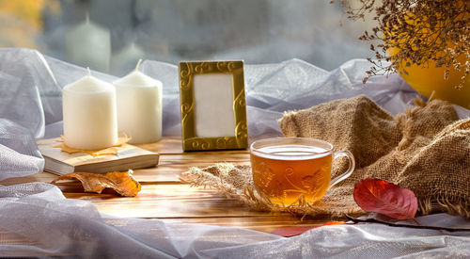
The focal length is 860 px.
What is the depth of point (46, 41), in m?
1.377
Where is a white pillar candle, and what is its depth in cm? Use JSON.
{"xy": [139, 106], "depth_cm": 122.8}
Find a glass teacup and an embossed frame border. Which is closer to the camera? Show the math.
Glass teacup: pixel (295, 169), depth ≈ 91.9 cm
Embossed frame border: pixel (190, 105), depth ≈ 121.2 cm
Comparison: 91.9 < 121.2
Closer to the camera: glass teacup
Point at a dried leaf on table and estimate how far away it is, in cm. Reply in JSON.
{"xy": [105, 182], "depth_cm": 100.8}
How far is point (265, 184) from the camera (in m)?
0.934
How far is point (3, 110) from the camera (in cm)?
117.0
